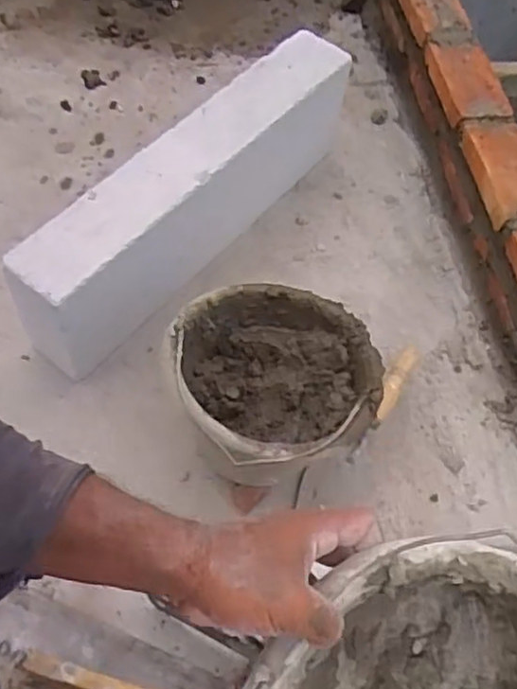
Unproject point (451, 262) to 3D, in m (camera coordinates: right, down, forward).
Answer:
(0.302, -0.129, 1.086)

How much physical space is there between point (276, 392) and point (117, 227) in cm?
27.2

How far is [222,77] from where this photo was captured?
1.263m

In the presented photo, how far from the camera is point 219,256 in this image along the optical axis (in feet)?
3.427

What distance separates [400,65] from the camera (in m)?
1.255

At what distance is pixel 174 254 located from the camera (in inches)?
37.09

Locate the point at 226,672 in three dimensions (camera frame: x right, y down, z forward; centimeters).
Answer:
(-3.4, 35.3, 76.2)

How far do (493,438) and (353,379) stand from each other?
0.261m

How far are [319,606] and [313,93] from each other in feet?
2.465

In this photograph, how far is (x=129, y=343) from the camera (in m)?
0.964

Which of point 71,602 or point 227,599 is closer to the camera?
point 227,599

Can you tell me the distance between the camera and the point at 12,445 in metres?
0.434

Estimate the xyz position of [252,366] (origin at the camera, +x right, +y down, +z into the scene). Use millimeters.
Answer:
(-8, 28, 877)

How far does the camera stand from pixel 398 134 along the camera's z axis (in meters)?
1.225

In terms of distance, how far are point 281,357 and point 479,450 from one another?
299mm

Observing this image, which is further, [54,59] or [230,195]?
[54,59]

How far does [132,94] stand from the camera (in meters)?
1.227

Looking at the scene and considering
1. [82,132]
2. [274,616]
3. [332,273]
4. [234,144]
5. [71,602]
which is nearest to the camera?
[274,616]

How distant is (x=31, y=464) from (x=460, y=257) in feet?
2.697

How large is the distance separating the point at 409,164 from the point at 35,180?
0.629m

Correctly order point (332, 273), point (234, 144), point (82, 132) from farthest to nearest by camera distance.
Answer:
point (82, 132)
point (332, 273)
point (234, 144)

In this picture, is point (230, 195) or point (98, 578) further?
point (230, 195)

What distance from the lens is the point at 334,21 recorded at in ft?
4.423
